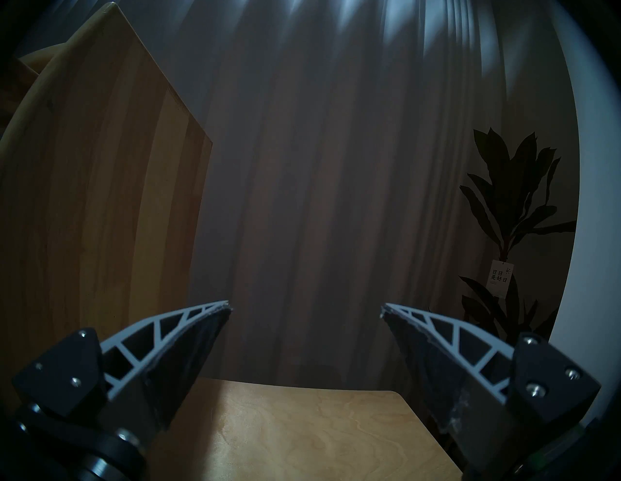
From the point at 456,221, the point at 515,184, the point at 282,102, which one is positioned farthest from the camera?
the point at 456,221

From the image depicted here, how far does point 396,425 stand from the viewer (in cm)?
34.2

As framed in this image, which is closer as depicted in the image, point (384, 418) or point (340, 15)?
point (384, 418)

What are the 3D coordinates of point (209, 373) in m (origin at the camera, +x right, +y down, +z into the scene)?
(-0.415, 0.579, 0.941)

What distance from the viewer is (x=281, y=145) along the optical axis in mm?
928

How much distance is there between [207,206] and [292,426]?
0.801 m

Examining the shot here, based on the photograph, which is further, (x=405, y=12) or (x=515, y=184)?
(x=405, y=12)

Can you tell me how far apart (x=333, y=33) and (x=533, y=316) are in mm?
1469

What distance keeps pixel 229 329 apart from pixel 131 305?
0.817 m

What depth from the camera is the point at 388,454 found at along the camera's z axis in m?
0.279

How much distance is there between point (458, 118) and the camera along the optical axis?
100.8 cm

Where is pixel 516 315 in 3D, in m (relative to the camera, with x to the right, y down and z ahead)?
(0.742, 0.274, 0.713)

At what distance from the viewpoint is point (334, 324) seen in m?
0.981

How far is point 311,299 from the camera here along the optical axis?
961 mm

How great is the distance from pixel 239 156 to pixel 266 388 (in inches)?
31.86

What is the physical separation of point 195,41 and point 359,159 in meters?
0.862

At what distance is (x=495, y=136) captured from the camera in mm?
739

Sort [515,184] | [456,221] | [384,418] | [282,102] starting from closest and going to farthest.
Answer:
[384,418]
[515,184]
[282,102]
[456,221]

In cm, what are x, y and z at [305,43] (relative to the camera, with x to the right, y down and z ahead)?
(-0.6, -84.2, 92.0)

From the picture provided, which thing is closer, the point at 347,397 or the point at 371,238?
the point at 347,397

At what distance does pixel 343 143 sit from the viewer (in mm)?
944

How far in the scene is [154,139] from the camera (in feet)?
0.618

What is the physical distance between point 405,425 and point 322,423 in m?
0.143
